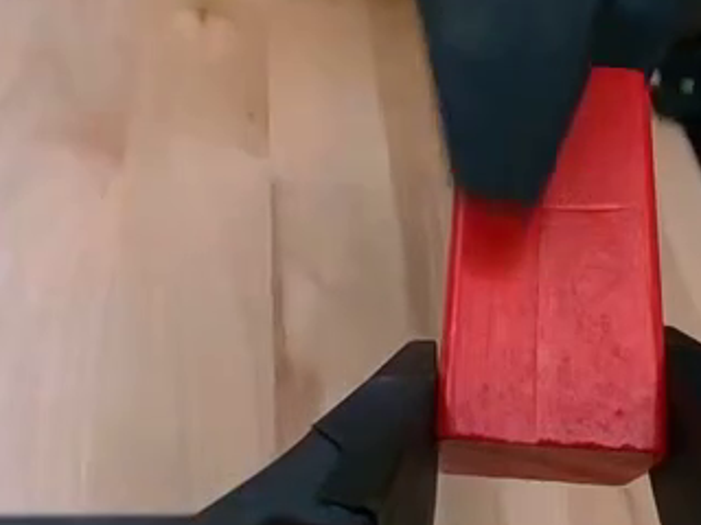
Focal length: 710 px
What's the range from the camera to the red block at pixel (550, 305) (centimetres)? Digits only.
8.7
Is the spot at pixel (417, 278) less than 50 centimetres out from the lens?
yes
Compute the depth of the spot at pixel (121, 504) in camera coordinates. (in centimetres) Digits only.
18.2
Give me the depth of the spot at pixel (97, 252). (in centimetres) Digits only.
21.7
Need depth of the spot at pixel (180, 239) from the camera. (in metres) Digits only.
0.229
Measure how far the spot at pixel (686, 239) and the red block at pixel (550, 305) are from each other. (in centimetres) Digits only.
26.8
